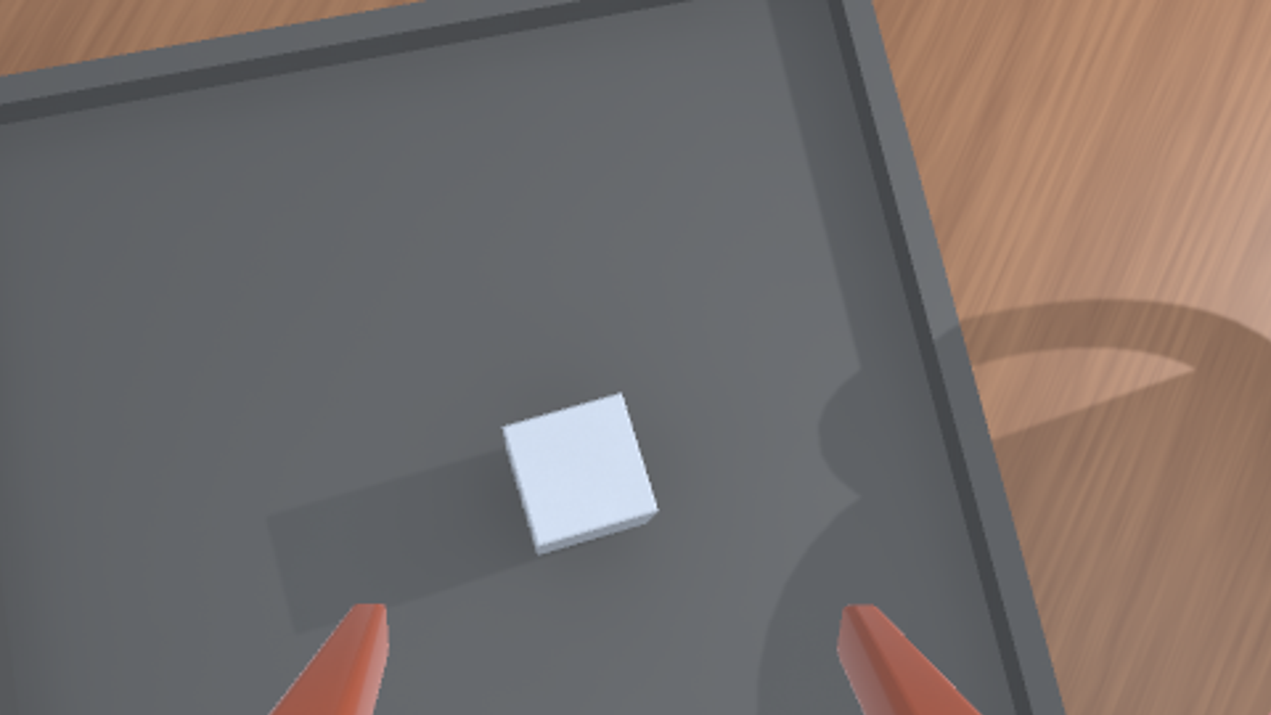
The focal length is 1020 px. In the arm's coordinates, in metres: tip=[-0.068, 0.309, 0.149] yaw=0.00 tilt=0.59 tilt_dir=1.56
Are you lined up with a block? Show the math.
Block: at (578, 472)
Where the gripper would land: (591, 628)
Gap right in the picture ≈ -0.004 m
Gap up in the picture ≈ 0.031 m
Picture right, in the arm's axes = (cos(yaw), sin(yaw)) = (cos(0.00), sin(0.00)) = (1.000, 0.000)
Picture up, in the arm's axes = (-sin(yaw), cos(yaw)) = (0.000, 1.000)
Move = gap right × picture right + gap up × picture up = -0.004 × (1.000, 0.000) + 0.031 × (0.000, 1.000) = (-0.004, 0.031) m
Target = tip + move = (-0.068, 0.309) + (-0.004, 0.031) = (-0.072, 0.340) m
Distance to move = √((-0.004)² + 0.031²) = 0.031 m
Lined up (within 0.02 m)? 0.031 ≥ 0.02, so no
